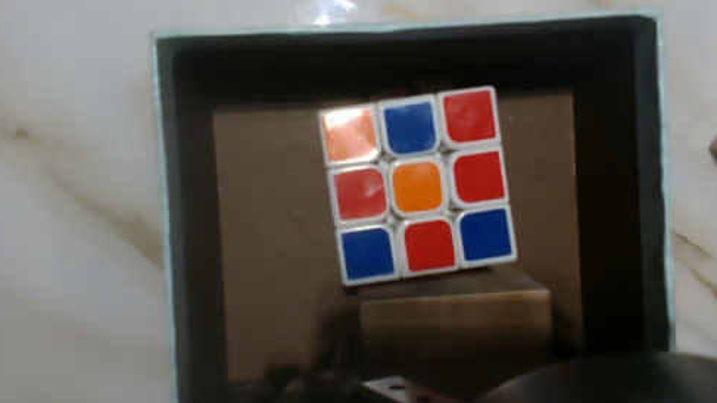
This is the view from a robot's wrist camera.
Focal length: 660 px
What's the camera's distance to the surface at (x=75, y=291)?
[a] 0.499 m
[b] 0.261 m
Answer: b
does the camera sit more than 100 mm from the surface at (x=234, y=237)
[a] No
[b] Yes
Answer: b
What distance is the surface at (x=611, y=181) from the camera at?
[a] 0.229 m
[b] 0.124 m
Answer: a
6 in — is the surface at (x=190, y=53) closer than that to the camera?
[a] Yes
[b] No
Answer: b
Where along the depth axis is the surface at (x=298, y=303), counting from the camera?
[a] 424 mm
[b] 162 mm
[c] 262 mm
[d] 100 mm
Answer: c
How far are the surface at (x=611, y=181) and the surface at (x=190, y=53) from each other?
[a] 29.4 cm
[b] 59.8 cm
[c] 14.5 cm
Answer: c
